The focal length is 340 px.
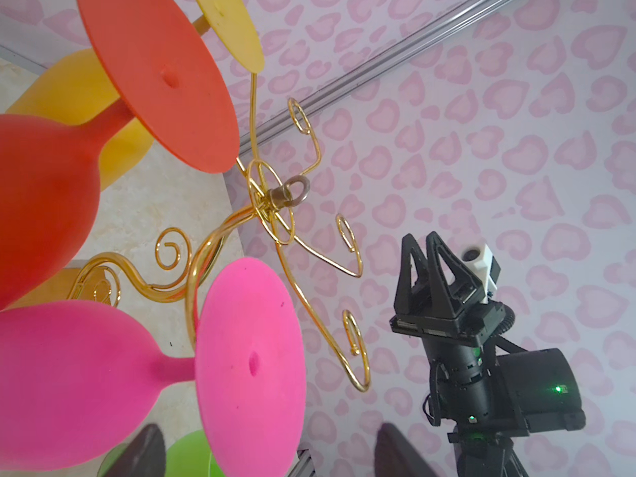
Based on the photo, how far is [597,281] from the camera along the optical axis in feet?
2.28

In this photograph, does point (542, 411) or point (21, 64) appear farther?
point (21, 64)

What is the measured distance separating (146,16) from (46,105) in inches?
5.70

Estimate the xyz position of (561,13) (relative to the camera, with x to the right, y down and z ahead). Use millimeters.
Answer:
(443, -389, 724)

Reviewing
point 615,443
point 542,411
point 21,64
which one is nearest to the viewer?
point 542,411

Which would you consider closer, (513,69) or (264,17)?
(264,17)

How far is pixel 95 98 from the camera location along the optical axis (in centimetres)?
20.4

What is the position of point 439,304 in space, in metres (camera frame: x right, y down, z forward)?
(0.119, 0.063, 0.367)

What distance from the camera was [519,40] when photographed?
74.2 centimetres

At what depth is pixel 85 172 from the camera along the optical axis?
0.472ft

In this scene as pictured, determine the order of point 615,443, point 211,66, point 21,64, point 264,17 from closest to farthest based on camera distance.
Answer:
point 211,66, point 21,64, point 264,17, point 615,443

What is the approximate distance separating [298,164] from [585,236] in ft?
1.92

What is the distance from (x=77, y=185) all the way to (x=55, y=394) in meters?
0.09

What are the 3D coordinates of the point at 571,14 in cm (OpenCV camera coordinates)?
(45.6, -38.4, 72.0)

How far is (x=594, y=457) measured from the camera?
2.211 ft

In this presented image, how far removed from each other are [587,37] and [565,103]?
0.11 metres

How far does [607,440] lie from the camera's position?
0.67m

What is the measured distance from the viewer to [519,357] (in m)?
0.40

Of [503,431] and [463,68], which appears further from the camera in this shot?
[463,68]

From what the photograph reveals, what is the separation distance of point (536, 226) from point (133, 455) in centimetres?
79.5

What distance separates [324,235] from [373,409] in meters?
0.39

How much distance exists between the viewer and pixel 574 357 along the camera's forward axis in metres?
0.69

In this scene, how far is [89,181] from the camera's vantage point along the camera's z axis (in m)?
0.15
